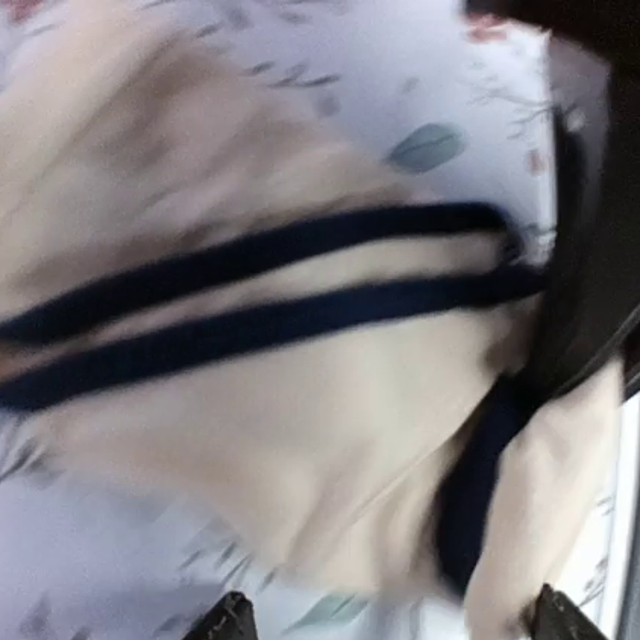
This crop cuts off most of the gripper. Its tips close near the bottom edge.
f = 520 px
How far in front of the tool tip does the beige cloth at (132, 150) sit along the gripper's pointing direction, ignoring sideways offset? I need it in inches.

approx. 1.7 in

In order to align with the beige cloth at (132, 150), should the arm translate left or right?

left

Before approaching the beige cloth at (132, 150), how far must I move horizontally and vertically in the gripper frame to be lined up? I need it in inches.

left 2.2 in, up 3.4 in

